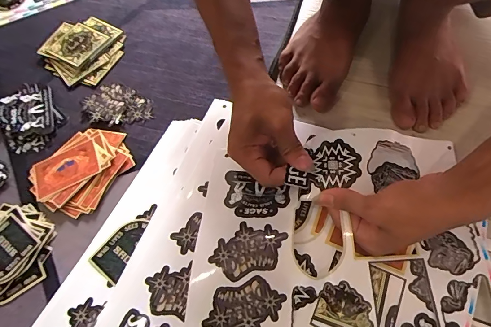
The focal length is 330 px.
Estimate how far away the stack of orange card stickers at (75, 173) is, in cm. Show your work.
Opposite edges: (36, 200), (126, 134)
True size ≈ 13.9 cm
Apparent size = √((126 − 36)² + (200 − 134)²) = 112 px
Distance = focal length × true size ÷ apparent size = 330 × 13.9 ÷ 112 = 41.0 cm
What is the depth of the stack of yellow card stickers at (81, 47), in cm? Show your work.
Opposite edges: (120, 28), (67, 87)
True size ≈ 11.8 cm
Apparent size = √((120 − 67)² + (87 − 28)²) = 79 px
Distance = focal length × true size ÷ apparent size = 330 × 11.8 ÷ 79 = 49.3 cm
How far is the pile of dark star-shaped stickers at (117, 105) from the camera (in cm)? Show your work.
Opposite edges: (81, 111), (153, 102)
True size ≈ 9.8 cm
Apparent size = √((153 − 81)² + (111 − 102)²) = 73 px
Distance = focal length × true size ÷ apparent size = 330 × 9.8 ÷ 73 = 44.3 cm
